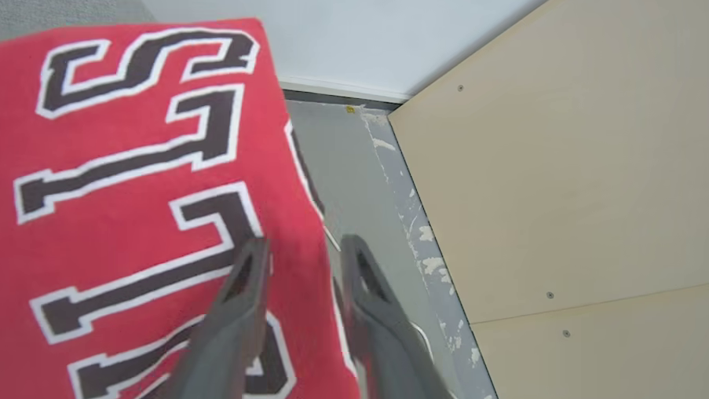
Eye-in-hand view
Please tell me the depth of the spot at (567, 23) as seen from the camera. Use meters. 0.65 meters
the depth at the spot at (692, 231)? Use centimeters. 51 centimeters
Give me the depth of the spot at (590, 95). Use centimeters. 62 centimeters
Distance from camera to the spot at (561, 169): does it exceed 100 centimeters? no
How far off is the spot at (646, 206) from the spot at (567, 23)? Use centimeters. 31 centimeters
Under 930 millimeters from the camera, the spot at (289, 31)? yes
